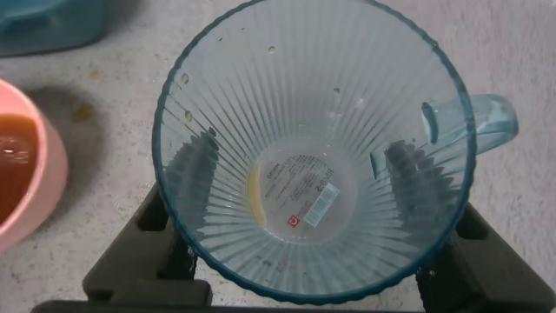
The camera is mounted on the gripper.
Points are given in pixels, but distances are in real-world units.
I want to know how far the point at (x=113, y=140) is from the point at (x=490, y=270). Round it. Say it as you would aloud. thirty-one centimetres
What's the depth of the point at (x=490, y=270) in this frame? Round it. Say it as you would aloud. seven centimetres
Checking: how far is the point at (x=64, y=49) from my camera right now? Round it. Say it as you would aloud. thirty-one centimetres
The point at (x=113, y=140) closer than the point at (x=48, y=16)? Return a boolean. false
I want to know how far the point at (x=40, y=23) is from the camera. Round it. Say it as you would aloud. twenty-four centimetres
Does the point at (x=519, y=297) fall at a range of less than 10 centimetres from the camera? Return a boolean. true
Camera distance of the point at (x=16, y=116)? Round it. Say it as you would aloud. twenty-four centimetres
